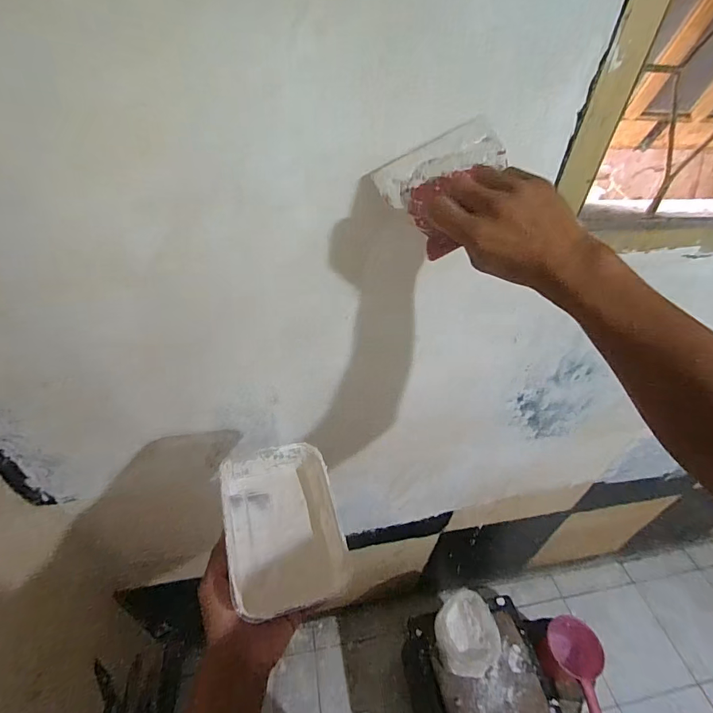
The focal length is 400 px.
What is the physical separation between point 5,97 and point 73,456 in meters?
0.480

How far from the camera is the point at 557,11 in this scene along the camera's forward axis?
344 mm

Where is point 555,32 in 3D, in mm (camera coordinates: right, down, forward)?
(177, -288, 354)

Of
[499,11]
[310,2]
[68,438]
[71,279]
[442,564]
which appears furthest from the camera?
[442,564]

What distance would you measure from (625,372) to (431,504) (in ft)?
2.174

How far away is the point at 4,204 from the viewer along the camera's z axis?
366mm

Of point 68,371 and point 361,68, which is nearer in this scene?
point 361,68

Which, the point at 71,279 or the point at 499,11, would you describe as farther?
the point at 71,279

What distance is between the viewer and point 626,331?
0.318 metres

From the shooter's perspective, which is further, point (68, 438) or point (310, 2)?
point (68, 438)

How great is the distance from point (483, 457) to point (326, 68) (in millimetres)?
724

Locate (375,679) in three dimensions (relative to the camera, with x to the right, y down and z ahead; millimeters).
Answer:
(55, 962, 1186)

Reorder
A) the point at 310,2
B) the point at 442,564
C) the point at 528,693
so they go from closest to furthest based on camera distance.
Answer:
the point at 310,2 < the point at 528,693 < the point at 442,564

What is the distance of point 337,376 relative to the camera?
1.874 feet

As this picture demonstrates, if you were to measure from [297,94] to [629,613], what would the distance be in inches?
70.83

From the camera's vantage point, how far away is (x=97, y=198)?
1.244 feet

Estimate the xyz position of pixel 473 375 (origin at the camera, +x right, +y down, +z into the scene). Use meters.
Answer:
(0.190, 0.031, 0.645)

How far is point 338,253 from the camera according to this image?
17.95 inches

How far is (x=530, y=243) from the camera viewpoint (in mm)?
316

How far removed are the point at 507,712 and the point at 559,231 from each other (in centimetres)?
105.8

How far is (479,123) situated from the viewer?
0.385m

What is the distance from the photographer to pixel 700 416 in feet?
0.988

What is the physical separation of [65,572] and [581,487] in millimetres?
1201
